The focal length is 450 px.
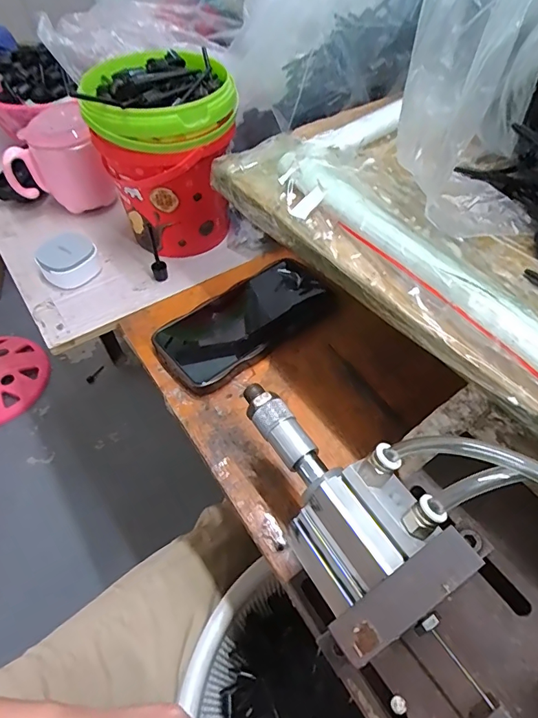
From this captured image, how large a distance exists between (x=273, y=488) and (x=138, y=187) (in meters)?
0.29

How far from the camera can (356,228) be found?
275 millimetres

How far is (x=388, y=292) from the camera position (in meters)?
0.26

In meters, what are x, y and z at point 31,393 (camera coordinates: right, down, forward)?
(-0.651, 0.095, 1.232)

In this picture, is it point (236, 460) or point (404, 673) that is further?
point (236, 460)

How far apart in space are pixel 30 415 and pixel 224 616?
96.0 centimetres

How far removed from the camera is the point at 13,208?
0.54m

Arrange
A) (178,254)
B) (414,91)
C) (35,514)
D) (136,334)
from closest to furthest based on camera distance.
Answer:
(414,91) < (136,334) < (178,254) < (35,514)

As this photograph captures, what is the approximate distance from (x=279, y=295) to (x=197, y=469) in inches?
24.37

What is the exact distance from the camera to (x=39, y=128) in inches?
18.45

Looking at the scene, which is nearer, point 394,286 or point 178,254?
point 394,286

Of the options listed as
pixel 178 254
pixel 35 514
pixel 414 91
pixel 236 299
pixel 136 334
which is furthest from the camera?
pixel 35 514

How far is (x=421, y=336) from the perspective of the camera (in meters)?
0.24

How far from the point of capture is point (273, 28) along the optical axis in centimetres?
47.3

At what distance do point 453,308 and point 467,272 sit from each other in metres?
0.02

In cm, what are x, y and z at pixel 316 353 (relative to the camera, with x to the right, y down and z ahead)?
(4.2, -0.5, 39.8)

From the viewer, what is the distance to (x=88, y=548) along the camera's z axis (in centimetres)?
101.8

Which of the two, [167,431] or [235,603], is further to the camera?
[167,431]

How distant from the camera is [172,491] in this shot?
1.06 meters

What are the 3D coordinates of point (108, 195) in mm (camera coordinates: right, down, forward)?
(-190, -193, 531)

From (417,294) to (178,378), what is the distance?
216mm

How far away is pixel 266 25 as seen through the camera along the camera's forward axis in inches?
18.54

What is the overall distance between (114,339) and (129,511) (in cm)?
48.7
